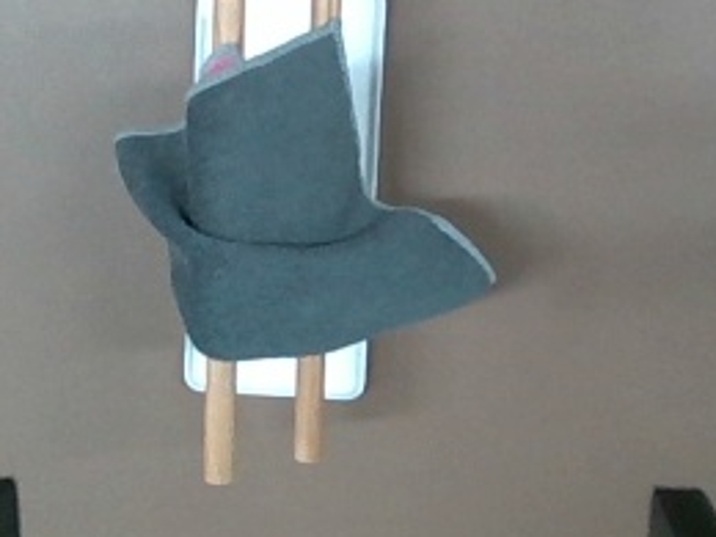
estimated depth of the spot at (x=406, y=406) ... 0.647 meters
viewer distance to the spot at (x=100, y=53) ... 0.608 meters
spatial distance the spot at (x=381, y=497) to the spot at (x=499, y=114) ... 0.240 meters
the spot at (x=290, y=97) depth (from camera) ... 0.486 meters
distance from camera to the spot at (x=381, y=497) ... 0.660 meters
distance camera to the spot at (x=9, y=301) ... 0.642 meters
distance from camera to the spot at (x=499, y=114) ... 0.607 meters
the spot at (x=147, y=130) range from camera ... 0.616 meters
